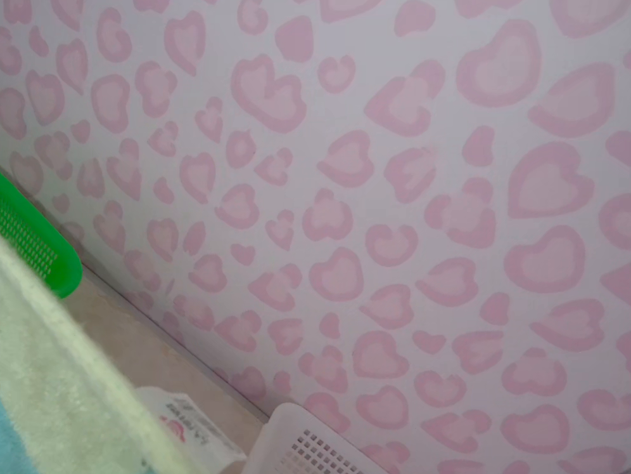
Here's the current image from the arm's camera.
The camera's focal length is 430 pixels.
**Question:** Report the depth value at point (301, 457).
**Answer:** 55.2 centimetres

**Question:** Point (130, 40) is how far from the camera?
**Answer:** 54.9 centimetres

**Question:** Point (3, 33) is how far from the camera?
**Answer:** 58.2 centimetres

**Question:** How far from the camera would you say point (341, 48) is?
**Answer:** 51.0 centimetres

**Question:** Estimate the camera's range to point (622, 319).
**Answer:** 52.3 centimetres

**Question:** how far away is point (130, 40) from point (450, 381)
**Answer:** 58.7 centimetres

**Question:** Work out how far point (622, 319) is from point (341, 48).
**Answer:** 40.0 centimetres

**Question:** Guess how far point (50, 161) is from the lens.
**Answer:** 62.5 centimetres

